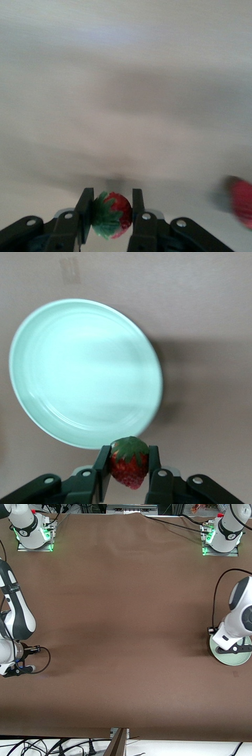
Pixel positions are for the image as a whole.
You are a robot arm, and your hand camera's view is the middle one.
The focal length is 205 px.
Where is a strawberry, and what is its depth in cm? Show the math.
Location: (129, 463)
Edge pixels: (129, 437), (129, 487)
Size in the image = 487 - 437 = 50 px
Physical size ~ 3.3 cm
Depth = focal length * physical size / size in the image = 205 * 3.3 / 50 = 13.5 cm
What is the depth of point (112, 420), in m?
0.290
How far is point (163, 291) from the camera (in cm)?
23.7
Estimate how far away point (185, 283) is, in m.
0.231
